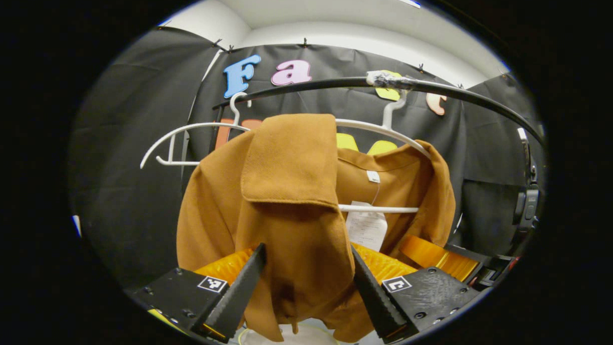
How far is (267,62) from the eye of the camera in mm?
760

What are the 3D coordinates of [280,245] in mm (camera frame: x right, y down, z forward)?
(-21, 68, 117)

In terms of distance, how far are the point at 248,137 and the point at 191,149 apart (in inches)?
36.49

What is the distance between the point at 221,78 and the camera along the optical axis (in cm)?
77.0

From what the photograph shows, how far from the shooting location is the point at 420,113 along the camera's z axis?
0.618m

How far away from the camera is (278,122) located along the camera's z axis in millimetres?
121

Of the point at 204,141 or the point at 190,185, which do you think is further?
the point at 204,141

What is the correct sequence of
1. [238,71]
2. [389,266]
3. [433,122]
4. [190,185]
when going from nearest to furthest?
[389,266] < [190,185] < [433,122] < [238,71]

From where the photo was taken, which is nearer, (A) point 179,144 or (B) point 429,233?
(B) point 429,233

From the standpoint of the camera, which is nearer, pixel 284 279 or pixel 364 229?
pixel 284 279

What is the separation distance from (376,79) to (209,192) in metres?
0.210

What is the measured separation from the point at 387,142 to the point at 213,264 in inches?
29.36

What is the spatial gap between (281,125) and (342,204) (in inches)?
4.25

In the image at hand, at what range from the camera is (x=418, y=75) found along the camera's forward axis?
0.600m

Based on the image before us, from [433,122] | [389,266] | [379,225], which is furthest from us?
[433,122]

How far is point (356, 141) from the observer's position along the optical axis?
68.9cm

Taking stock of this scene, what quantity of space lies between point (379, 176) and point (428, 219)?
8.9cm

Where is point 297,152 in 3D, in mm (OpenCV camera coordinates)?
(-6, -16, 112)

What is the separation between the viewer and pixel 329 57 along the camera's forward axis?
0.707 m

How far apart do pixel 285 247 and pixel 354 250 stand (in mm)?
57

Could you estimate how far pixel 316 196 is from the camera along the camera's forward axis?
9.8cm

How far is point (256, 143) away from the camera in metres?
0.113

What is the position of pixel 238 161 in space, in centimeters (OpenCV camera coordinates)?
(-5.5, -1.1, 12.3)
